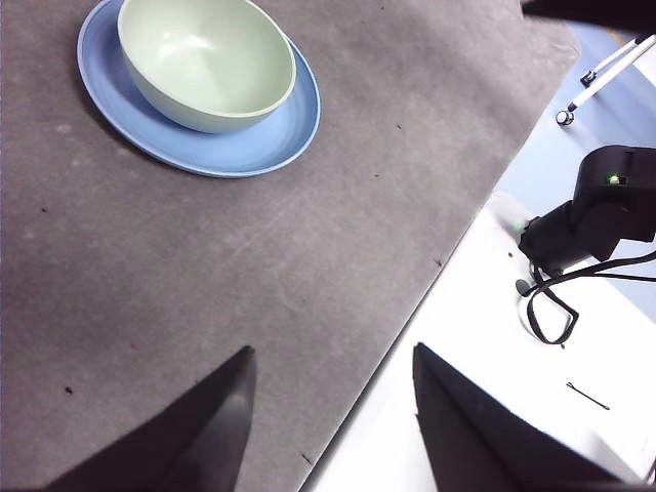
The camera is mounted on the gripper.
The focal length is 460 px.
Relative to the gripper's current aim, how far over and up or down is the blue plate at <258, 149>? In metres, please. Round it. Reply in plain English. 0.07 m to the left and 0.01 m up in the gripper's own frame.
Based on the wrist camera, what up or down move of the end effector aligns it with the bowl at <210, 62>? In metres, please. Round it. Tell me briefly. I'd say 0.08 m up.
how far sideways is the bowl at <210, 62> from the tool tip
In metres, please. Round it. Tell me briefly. Should be 0.12 m to the left.
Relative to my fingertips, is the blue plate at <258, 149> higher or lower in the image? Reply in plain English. The blue plate at <258, 149> is higher in the image.
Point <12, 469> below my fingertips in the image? Yes.
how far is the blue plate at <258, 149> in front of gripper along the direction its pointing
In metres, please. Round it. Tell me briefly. About 0.31 m along the axis.
